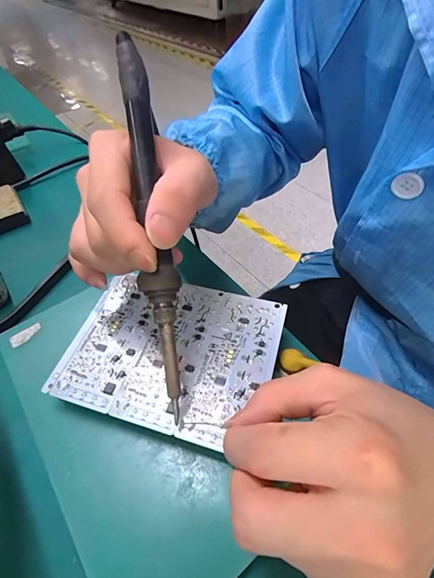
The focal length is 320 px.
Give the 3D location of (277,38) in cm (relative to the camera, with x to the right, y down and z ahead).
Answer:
(5.7, -23.7, 30.5)

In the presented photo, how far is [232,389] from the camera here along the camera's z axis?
0.197 meters

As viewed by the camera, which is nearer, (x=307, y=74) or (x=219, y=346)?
(x=219, y=346)

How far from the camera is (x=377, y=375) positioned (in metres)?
0.365

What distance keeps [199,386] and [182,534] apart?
75 mm

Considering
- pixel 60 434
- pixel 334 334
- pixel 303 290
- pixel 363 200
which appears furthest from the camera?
pixel 303 290

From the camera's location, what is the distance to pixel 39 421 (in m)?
0.209

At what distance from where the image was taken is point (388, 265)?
0.935 feet

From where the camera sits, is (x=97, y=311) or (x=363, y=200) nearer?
(x=97, y=311)

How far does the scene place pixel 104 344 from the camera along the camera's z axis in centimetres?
22.1

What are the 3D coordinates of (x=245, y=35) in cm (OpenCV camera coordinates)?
(2.6, -23.8, 30.4)

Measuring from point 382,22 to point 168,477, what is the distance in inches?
12.97

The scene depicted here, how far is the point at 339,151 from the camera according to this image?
34.9 centimetres

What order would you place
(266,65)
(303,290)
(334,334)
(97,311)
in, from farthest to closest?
(303,290)
(334,334)
(266,65)
(97,311)

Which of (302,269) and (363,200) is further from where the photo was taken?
(302,269)

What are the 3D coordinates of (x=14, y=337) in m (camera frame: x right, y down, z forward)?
(-0.156, 0.037, 0.248)

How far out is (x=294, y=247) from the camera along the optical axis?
134.2 centimetres

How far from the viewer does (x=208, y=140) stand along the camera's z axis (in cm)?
22.6

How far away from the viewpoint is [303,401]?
0.504 ft

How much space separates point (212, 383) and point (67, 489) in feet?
0.319

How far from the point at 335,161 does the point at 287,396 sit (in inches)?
11.93

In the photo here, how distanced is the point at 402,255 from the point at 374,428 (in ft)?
0.633

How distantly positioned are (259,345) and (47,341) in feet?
0.529
